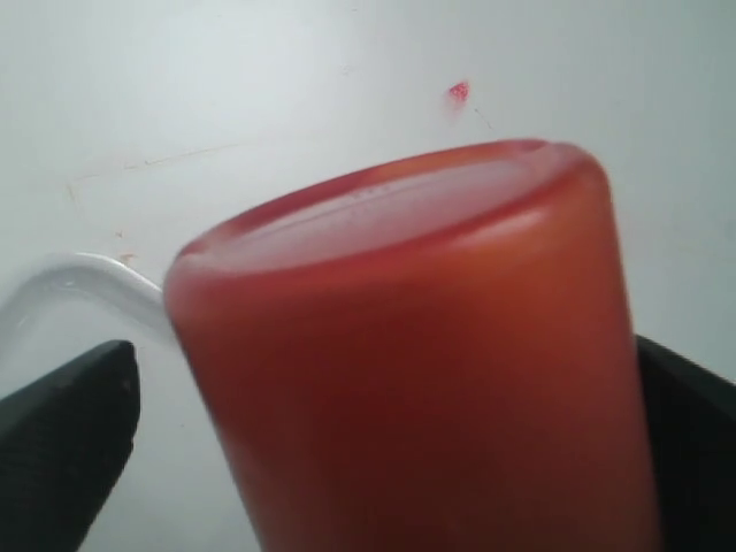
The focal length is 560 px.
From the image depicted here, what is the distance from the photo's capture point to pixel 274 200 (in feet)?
0.94

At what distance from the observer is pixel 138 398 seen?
122mm

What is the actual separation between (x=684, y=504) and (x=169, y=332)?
0.21 metres

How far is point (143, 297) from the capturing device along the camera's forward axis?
24.6cm

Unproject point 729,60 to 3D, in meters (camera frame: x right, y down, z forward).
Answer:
(0.308, -0.161, 0.484)

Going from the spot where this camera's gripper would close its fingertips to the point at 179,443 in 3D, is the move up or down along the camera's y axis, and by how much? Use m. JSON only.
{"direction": "down", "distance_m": 0.050}

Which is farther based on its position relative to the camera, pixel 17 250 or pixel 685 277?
pixel 685 277

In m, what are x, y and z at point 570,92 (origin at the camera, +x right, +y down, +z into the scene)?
(0.141, -0.109, 0.393)

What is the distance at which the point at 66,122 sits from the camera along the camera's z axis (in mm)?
253

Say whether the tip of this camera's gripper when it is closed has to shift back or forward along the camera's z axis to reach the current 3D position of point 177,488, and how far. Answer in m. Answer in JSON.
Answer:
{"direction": "forward", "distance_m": 0.117}

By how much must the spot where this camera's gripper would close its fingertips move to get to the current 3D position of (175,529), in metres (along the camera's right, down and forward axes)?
(-0.079, 0.082, 0.113)

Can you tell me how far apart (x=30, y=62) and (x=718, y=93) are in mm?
487

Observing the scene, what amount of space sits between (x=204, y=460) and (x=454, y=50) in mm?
274

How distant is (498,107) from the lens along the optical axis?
0.36 metres

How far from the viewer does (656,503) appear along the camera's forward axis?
0.10 meters

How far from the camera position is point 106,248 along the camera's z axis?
0.803ft

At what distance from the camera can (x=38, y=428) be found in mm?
87

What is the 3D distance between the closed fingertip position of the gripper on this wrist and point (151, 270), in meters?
0.16

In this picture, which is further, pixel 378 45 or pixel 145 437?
pixel 378 45

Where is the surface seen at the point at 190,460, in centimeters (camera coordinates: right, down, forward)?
(-7.4, 8.9, 24.1)

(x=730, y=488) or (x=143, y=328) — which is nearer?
(x=730, y=488)

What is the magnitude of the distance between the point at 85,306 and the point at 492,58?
0.28 meters

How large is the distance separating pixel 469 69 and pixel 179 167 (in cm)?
19.3

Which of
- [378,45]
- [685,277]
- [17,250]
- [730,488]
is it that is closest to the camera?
[730,488]

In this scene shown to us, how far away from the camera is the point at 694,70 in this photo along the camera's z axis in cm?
45.9

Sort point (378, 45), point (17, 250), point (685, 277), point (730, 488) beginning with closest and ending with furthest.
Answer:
point (730, 488) → point (17, 250) → point (378, 45) → point (685, 277)
